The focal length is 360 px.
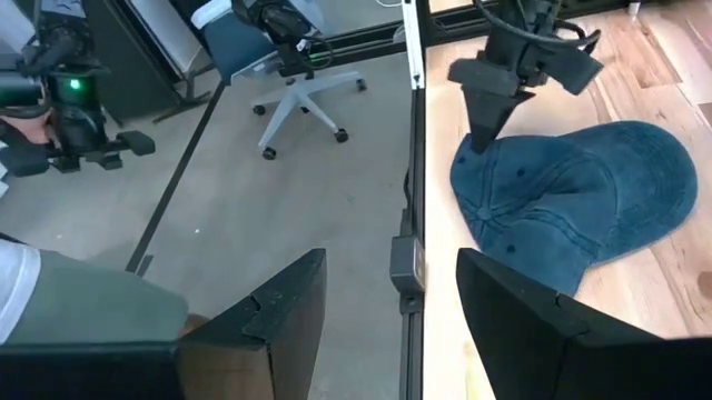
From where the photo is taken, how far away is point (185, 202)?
6.754 feet

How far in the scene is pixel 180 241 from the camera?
189.0cm

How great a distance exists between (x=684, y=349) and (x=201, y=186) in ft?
7.466

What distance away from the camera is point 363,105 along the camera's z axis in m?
2.023

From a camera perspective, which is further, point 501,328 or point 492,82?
point 492,82

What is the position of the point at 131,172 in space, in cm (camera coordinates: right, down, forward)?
(-158.2, -18.6, 245.2)

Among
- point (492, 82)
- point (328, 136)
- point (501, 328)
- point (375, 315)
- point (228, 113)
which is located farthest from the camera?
point (228, 113)

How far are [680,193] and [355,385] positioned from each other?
1102 millimetres

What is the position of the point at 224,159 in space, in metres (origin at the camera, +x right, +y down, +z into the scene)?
(-0.836, -0.244, 2.172)

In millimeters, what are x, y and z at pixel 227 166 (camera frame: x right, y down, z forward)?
(-797, -199, 2122)

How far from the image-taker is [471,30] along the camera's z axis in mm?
613

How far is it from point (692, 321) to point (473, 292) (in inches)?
13.27

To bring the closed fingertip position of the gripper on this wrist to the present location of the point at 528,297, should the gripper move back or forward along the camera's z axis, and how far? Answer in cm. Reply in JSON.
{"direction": "back", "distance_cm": 3.7}

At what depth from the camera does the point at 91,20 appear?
2.321 metres

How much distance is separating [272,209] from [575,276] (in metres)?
1.595

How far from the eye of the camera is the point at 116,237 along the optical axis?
2.098m

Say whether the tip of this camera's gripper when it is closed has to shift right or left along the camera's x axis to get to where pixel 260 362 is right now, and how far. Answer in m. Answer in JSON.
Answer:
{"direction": "left", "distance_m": 0.026}

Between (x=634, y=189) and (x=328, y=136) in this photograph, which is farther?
(x=328, y=136)

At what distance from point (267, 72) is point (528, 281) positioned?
69.19 inches

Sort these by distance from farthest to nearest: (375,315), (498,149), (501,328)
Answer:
(375,315), (498,149), (501,328)

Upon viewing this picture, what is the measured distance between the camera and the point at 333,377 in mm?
1232

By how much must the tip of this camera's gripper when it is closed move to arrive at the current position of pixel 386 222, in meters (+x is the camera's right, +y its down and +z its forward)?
(0.089, 0.078, 1.420)

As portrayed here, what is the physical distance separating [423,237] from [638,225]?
0.694 feet

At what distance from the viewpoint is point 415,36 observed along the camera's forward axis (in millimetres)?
575

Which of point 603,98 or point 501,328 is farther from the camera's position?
point 603,98

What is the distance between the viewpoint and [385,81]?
209.0 centimetres

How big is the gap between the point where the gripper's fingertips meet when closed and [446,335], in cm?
28.2
